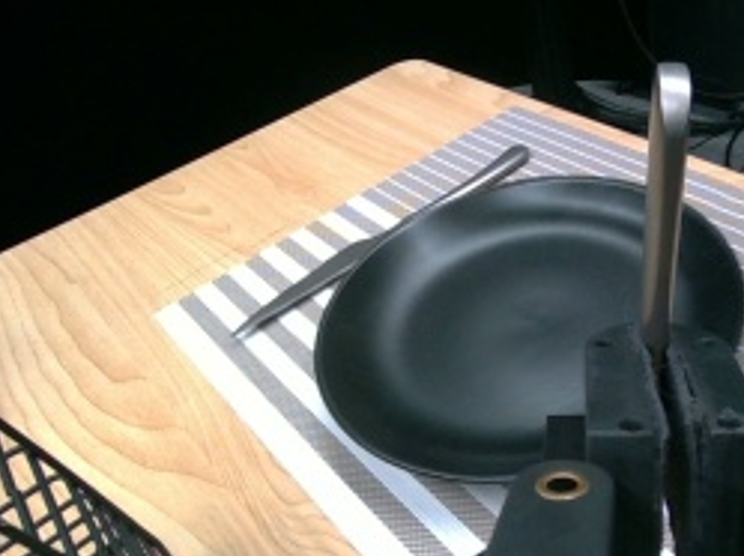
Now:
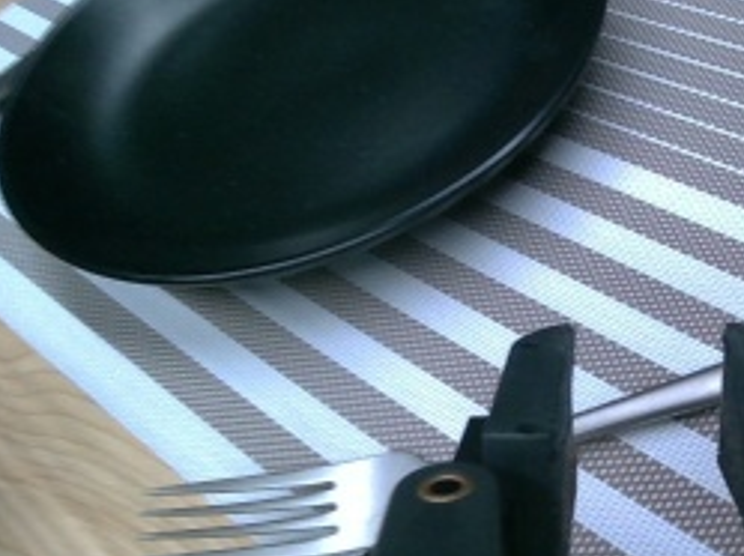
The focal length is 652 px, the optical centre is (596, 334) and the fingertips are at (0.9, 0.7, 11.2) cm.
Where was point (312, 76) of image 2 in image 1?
[525, 325]
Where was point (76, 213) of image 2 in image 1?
[360, 402]
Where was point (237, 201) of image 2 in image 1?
[468, 414]
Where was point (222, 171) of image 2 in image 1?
[458, 388]
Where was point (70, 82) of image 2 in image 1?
[362, 304]
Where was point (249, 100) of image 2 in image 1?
[481, 336]
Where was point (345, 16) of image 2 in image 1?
[550, 282]
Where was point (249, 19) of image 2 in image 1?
[484, 274]
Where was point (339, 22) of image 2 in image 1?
[546, 286]
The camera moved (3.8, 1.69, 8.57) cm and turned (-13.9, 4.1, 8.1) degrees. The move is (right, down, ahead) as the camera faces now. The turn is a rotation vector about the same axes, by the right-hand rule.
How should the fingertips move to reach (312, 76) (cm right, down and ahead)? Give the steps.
Match in image 1: (525, 325)
Lens distortion: small
Corrected for the turn = (525, 325) rotated by (13.9, -4.1, -8.1) degrees = (462, 177)
Shift in x = 462 - 312 = 150 px
Pixels from centre = 462 - 596 = -134 px
Depth = (focal length · move right - pixels from centre · move ahead) / shift = (652 · 3.8 - (-134) · 8.57) / 150 = (2477.6 - (-1148.38)) / 150 = 3625.98 / 150 = 24.2 cm
Right of the camera = (x - centre x) · depth / focal length = (312 - 596) · 24.2 / 652 = -10.5 cm
Down from the camera = (y - centre y) · depth / focal length = (76 - 334) · 24.2 / 652 = -9.6 cm
Offset = (right, down, depth) - fingertips = (-10.5, -9.6, 24.2) - (0.9, 0.7, 11.2) = (-11.4, -10.3, 13.0) cm
Between the fingers? no
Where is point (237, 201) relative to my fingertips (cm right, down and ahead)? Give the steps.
Match in image 1: (468, 414)
Lens distortion: small
Corrected for the turn = (468, 414) rotated by (13.9, -4.1, -8.1) degrees = (421, 276)
Shift in x = 421 - 237 = 184 px
Pixels from centre = 421 - 596 = -175 px
Depth = (focal length · move right - pixels from centre · move ahead) / shift = (652 · 3.8 - (-175) · 8.57) / 184 = (2477.6 - (-1499.75)) / 184 = 3977.35 / 184 = 21.6 cm
Right of the camera = (x - centre x) · depth / focal length = (237 - 596) · 21.6 / 652 = -11.9 cm
Down from the camera = (y - centre y) · depth / focal length = (201 - 334) · 21.6 / 652 = -4.4 cm
Offset = (right, down, depth) - fingertips = (-11.9, -4.4, 21.6) - (0.9, 0.7, 11.2) = (-12.8, -5.1, 10.4) cm
Between the fingers? no
